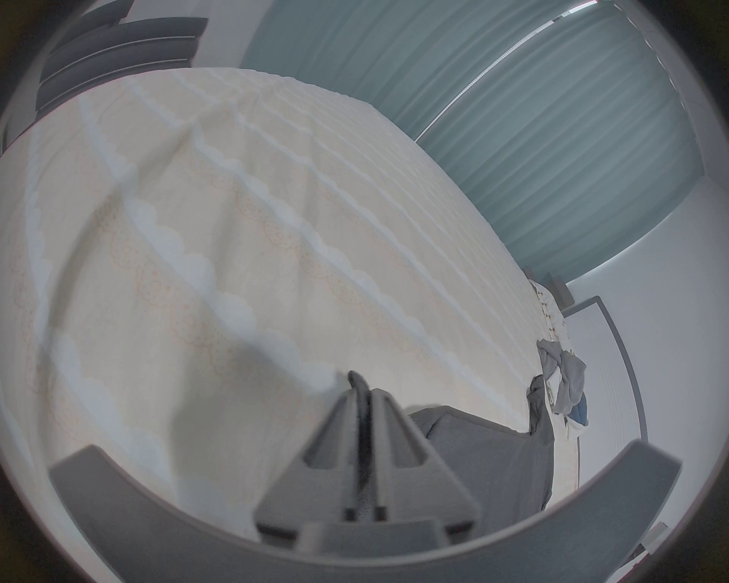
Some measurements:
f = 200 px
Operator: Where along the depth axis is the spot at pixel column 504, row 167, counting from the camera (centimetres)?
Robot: 95.3
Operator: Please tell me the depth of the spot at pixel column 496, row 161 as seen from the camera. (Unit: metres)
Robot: 0.947
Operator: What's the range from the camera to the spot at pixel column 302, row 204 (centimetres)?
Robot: 14.9
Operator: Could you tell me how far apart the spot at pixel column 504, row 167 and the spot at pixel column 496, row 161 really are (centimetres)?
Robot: 6.6
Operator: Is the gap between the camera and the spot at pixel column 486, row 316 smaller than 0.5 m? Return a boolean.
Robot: true
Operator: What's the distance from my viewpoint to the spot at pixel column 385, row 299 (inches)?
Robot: 6.2
